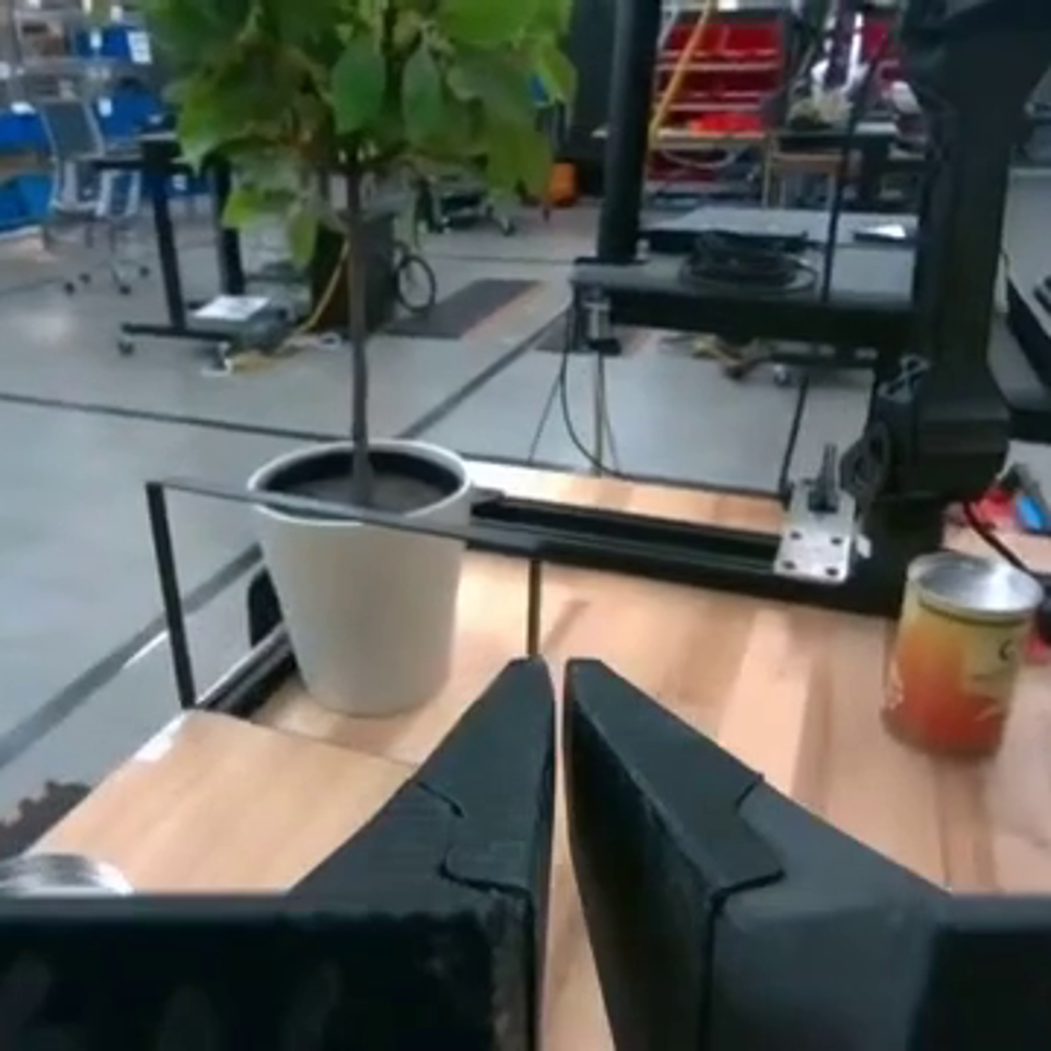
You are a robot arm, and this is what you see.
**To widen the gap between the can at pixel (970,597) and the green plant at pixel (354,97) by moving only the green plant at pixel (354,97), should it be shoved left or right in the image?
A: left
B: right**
A

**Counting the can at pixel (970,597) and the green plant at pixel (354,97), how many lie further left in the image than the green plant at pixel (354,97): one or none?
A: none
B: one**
A

